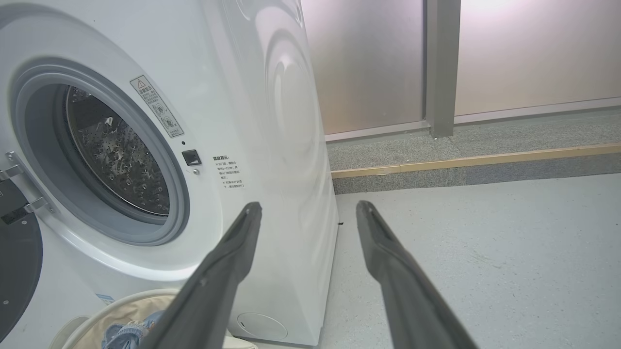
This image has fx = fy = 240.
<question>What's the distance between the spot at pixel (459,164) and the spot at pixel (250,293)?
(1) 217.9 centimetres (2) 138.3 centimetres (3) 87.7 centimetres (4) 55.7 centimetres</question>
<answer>3</answer>
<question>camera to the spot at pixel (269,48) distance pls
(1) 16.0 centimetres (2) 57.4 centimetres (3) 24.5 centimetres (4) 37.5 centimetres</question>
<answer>4</answer>
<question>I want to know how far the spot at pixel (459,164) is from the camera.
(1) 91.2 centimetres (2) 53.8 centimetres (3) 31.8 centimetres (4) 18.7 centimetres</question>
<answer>1</answer>
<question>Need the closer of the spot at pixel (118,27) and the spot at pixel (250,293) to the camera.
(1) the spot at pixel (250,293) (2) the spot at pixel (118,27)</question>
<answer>2</answer>
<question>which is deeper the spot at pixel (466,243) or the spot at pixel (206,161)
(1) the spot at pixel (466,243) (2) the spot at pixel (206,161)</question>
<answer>1</answer>
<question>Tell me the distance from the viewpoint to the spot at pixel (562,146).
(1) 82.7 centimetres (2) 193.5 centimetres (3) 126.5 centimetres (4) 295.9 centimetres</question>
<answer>1</answer>
